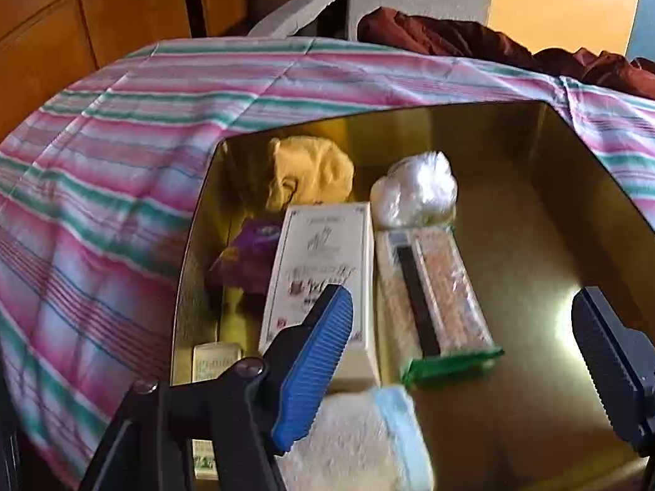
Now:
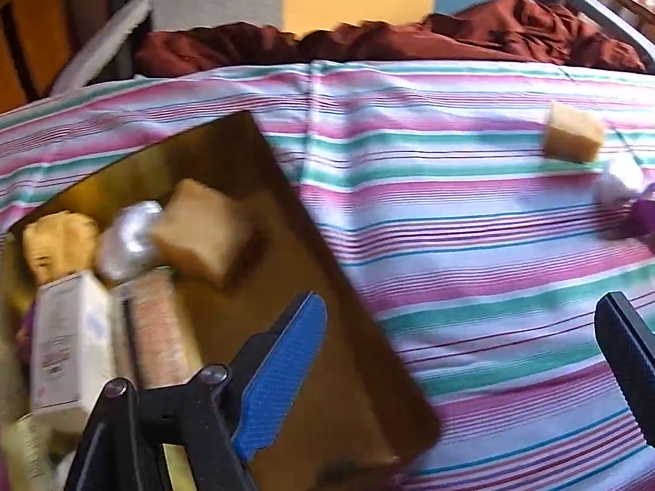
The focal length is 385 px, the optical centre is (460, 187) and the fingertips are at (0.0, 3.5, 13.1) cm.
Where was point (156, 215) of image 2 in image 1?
[447, 172]
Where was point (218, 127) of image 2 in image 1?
[503, 109]
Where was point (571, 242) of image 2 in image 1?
out of view
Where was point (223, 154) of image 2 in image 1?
[506, 135]
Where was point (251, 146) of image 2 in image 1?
[535, 135]
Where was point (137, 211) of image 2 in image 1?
[427, 163]
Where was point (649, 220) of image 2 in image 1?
out of view
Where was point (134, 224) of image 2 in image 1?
[429, 174]
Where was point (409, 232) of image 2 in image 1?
out of view
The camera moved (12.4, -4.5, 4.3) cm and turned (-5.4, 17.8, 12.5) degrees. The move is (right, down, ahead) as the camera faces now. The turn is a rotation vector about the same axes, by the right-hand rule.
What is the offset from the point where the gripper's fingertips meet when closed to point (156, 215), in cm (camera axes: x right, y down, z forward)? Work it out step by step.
Match in image 1: (447, 172)
Lens distortion: too large to triangulate
Estimated depth ≈ 21.9 cm
Right of the camera ≈ -22.5 cm
Down from the camera ≈ 2.1 cm
From the fingertips = (right, down, depth) − fingertips = (-22.5, 2.1, 21.9) − (0.0, 3.5, 13.1) = (-22.5, -1.4, 8.8) cm
If I closed now, would that point be between the fingertips? no
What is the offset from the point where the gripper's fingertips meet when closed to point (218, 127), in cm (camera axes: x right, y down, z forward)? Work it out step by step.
Match in image 1: (503, 109)
Lens distortion: too large to triangulate
Estimated depth ≈ 26.4 cm
Right of the camera ≈ -19.5 cm
Down from the camera ≈ -4.9 cm
From the fingertips = (right, down, depth) − fingertips = (-19.5, -4.9, 26.4) − (0.0, 3.5, 13.1) = (-19.5, -8.4, 13.3) cm
If I closed now, would that point be between the fingertips? no
